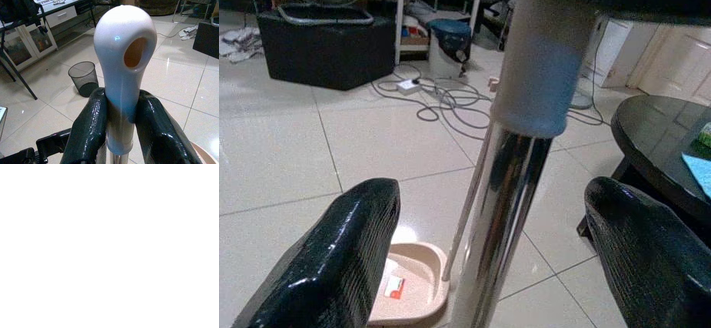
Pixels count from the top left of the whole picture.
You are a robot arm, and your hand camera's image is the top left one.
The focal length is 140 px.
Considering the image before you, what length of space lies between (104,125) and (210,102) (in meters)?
1.152

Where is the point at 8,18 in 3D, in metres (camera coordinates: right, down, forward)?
(-0.720, -0.441, 1.005)

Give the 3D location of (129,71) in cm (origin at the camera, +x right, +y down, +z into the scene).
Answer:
(0.9, -0.4, 6.5)

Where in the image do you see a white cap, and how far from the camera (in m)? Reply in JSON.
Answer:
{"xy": [123, 58], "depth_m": 0.062}

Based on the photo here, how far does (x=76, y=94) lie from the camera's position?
128.3 centimetres

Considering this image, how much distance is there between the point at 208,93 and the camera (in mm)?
1021

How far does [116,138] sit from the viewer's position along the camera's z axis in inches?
3.83

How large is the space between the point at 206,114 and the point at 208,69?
0.500 meters

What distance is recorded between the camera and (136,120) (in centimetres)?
8.6

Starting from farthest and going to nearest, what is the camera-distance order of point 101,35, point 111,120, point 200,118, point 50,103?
point 50,103, point 200,118, point 111,120, point 101,35

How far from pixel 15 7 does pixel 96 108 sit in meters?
1.186

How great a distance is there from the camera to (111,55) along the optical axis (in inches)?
2.41

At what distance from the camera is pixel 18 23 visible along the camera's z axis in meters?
1.024

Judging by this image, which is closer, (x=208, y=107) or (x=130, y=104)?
(x=130, y=104)

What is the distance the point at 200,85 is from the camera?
1.086m

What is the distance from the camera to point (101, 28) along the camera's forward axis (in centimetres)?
6.3

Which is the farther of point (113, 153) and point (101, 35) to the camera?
point (113, 153)
